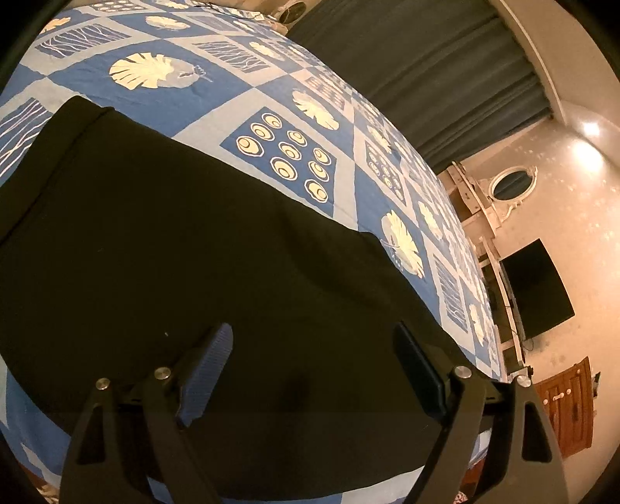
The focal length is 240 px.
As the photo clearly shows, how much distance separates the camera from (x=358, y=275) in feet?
0.729

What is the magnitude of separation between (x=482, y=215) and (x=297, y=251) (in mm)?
2641

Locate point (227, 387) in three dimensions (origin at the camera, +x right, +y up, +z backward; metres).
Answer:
(-0.044, -0.066, -0.107)

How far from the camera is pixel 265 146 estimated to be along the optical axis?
255mm

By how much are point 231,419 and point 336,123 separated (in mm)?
556

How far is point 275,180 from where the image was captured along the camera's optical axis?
0.773 ft

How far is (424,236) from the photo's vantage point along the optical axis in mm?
516

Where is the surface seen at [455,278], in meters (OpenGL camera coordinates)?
(0.400, -0.047, -0.574)

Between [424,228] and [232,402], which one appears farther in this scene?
[424,228]

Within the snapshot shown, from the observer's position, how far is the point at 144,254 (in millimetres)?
103

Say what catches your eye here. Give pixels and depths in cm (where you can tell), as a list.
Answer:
- dark curtain (426, 78): 194.4 cm
- wooden cabinet (566, 407)
- wall TV (538, 291)
- blue patterned bedspread (271, 96): 34.0 cm

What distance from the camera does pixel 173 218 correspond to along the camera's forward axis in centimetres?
11.9

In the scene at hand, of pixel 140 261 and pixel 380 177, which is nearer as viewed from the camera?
pixel 140 261

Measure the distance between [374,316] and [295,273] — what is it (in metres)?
0.095

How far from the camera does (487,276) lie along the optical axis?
1825mm

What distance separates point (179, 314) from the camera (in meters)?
0.106

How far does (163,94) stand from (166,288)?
235mm

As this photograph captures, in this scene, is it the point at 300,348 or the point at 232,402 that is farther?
the point at 300,348
